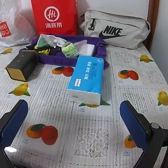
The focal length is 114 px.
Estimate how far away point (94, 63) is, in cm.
35.5
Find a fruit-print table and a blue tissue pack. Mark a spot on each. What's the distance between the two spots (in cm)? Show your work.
Fruit-print table: pixel (62, 100), depth ≈ 32.4 cm
Blue tissue pack: pixel (86, 79), depth ≈ 30.4 cm
Difference across the image ≈ 9.3 cm
Depth difference = 32.4 − 30.4 = 2.0 cm
Distance = √(difference across the image² + depth difference²) = √(9.3² + 2.0²) = 9.5 cm
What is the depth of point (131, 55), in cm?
48.4
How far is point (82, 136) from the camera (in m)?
0.24
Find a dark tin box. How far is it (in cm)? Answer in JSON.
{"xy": [22, 66], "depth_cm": 36.3}
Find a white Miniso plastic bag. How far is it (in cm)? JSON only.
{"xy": [7, 21], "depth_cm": 48.7}
